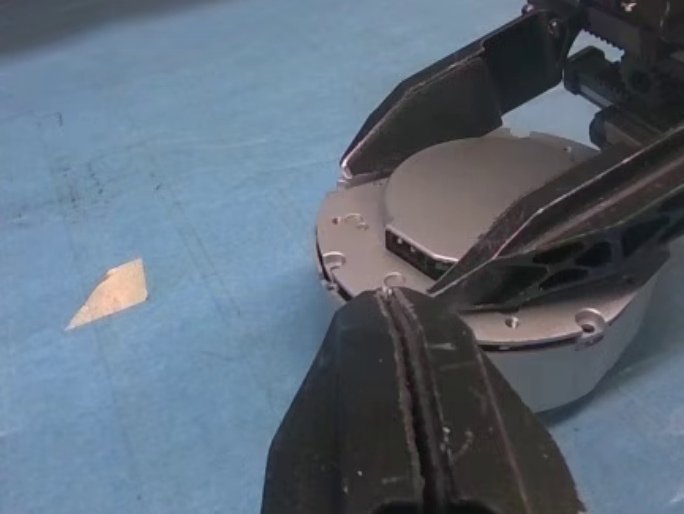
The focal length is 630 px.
the lid seen at (476,185) to the housing seen at (569,347) dist - 5.0 cm
additional distance pixel (103,18) beyond the housing seen at (569,347) - 29.8 cm
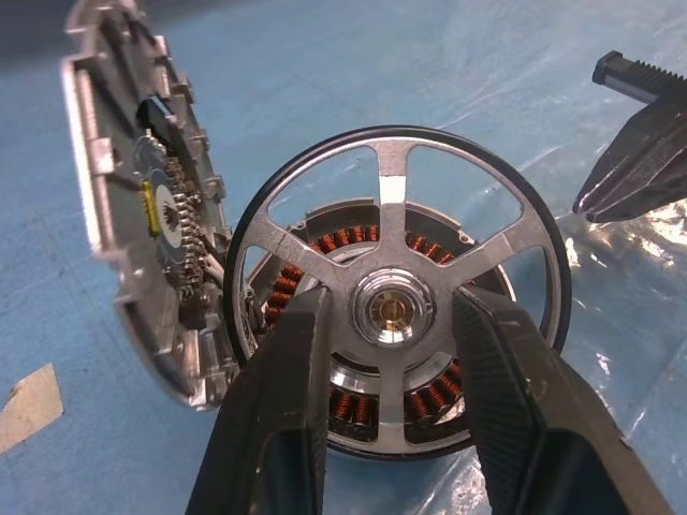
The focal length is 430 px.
pixel (34,399) to the rotor seen at (396,294) dist - 14.9 cm
additional distance the rotor seen at (396,294) beyond pixel (527,496) - 3.5 cm
